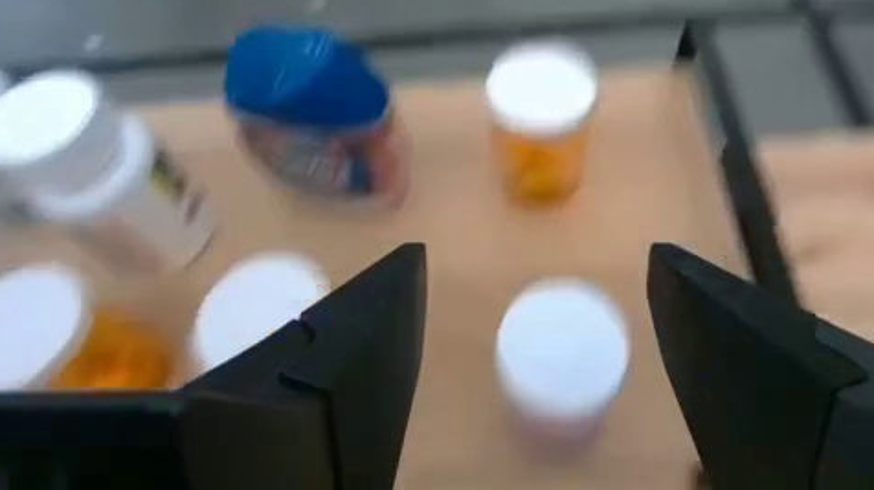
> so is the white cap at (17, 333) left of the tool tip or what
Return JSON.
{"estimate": true}
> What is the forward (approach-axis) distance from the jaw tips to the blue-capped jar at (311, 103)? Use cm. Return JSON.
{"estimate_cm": 12.2}
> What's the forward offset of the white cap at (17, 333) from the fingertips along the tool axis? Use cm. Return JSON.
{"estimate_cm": 7.2}
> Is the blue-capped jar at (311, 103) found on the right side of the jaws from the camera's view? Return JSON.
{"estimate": false}
